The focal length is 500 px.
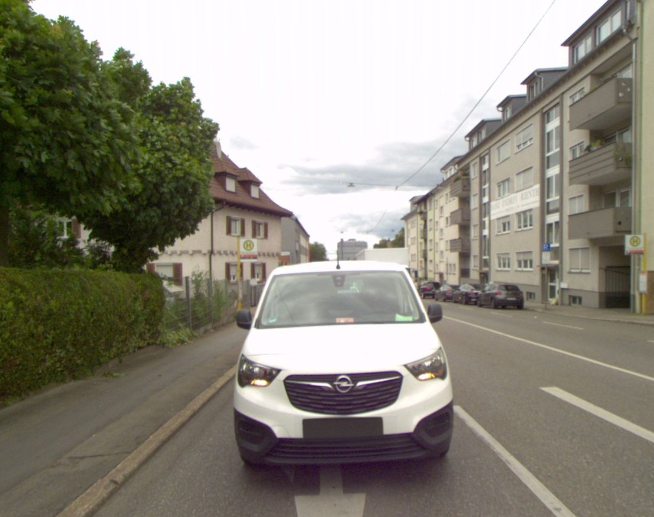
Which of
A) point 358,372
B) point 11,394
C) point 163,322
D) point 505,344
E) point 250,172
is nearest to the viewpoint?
point 358,372

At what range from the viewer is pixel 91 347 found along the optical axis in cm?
762

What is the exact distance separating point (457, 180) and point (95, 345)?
4462cm

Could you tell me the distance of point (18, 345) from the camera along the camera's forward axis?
5.81m

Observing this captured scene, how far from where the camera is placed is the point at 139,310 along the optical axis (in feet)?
31.1

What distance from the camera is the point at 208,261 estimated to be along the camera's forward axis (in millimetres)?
29382

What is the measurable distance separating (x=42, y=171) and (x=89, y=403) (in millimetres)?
3020

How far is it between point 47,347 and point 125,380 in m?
1.93

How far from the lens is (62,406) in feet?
21.4

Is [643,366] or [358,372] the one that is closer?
[358,372]

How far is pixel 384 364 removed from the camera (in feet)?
12.3

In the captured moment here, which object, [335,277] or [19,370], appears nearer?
[335,277]

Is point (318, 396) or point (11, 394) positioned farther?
point (11, 394)

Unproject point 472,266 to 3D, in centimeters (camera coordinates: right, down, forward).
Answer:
(1373, 78, 4578)

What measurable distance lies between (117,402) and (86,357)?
123 cm

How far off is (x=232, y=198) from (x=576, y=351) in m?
24.0

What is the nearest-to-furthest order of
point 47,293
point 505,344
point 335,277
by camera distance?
point 335,277 < point 47,293 < point 505,344

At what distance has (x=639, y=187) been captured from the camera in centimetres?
2053

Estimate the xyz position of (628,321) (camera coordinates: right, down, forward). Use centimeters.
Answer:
(1138, 236, 1804)

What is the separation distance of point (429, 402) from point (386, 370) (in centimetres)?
40

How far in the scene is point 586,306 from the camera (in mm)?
24897

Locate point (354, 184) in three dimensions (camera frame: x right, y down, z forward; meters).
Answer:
(2.05, -5.06, 34.66)

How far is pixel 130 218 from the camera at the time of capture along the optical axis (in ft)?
31.4
